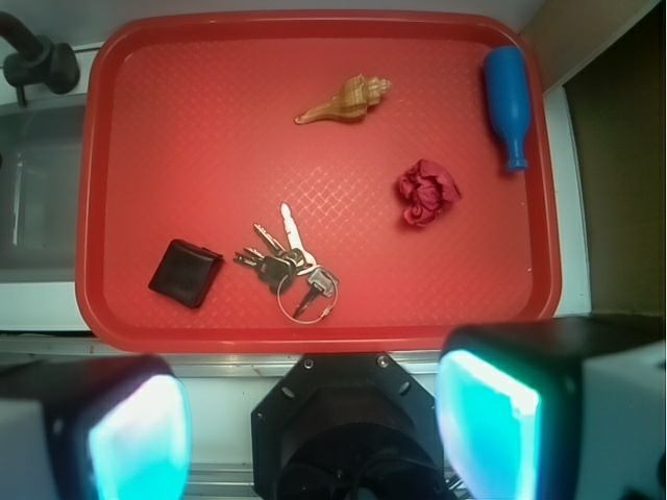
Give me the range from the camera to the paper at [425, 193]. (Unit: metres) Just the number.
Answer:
0.262
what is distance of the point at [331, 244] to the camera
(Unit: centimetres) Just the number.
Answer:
29.6
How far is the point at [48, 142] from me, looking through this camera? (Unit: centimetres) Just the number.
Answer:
30.1
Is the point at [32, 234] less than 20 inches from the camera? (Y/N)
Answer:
Y
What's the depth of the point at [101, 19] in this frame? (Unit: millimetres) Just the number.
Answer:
286
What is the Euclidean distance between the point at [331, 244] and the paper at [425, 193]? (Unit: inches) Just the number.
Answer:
3.4
